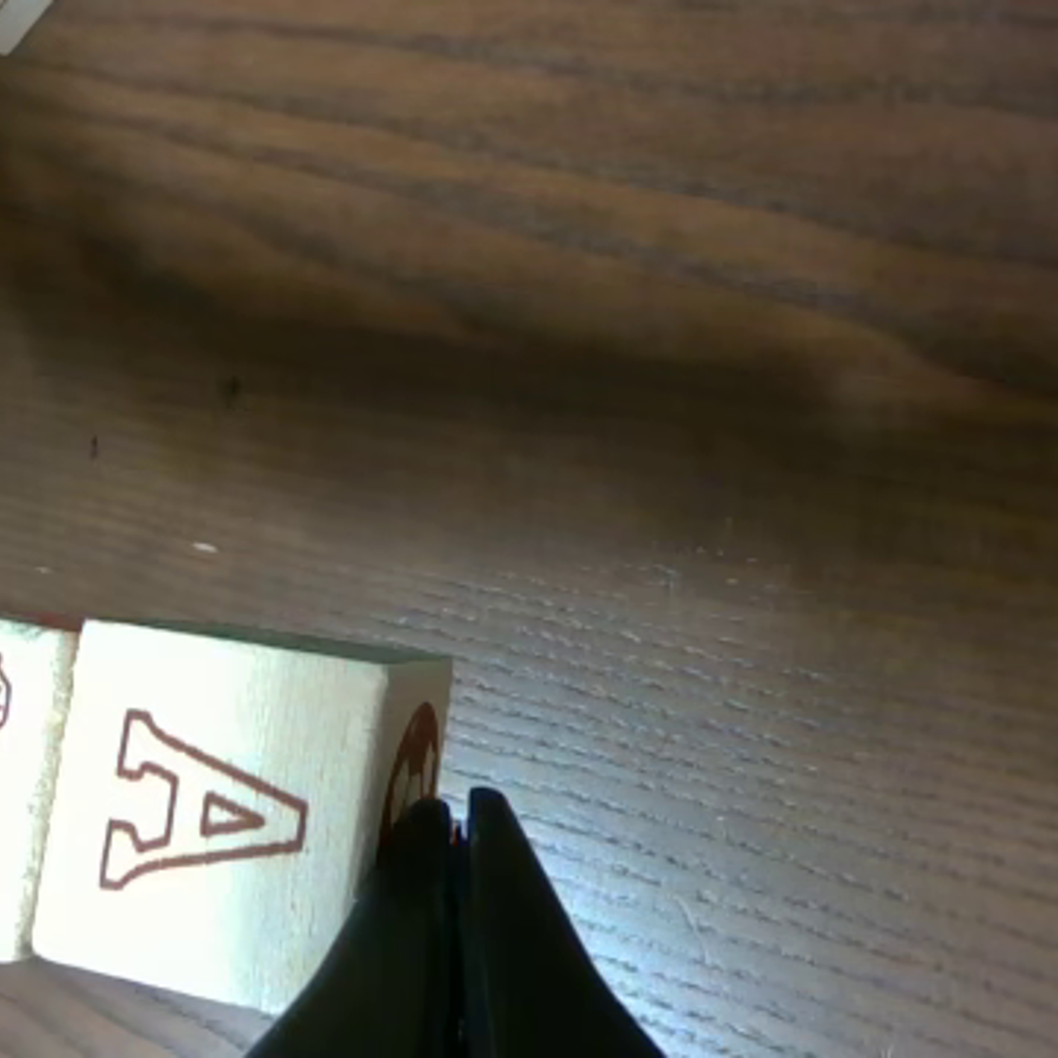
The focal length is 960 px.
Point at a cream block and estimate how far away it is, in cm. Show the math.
Location: (254, 745)
Edges: (209, 997), (270, 638)
Span in pixels = √((270 − 209)² + (997 − 638)²) = 364 px
Physical span ≈ 3.0 cm
Distance = focal length × physical span ÷ span in pixels = 960 × 3.0 ÷ 364 = 7.9 cm
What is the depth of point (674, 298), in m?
0.176
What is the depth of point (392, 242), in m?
0.195
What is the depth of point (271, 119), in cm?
20.6
